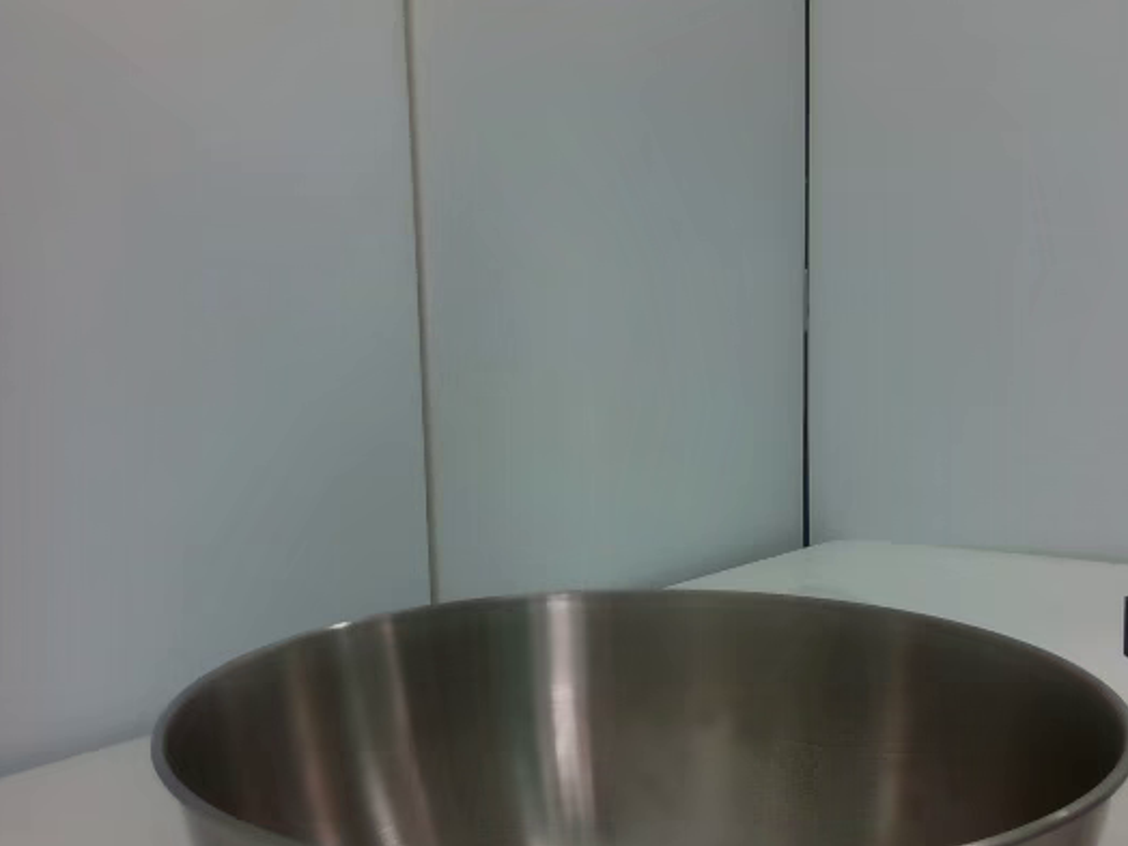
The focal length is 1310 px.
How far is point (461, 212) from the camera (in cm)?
69.5
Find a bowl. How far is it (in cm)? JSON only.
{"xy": [651, 812], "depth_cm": 39.1}
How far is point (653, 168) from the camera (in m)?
0.802
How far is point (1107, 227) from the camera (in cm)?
78.4
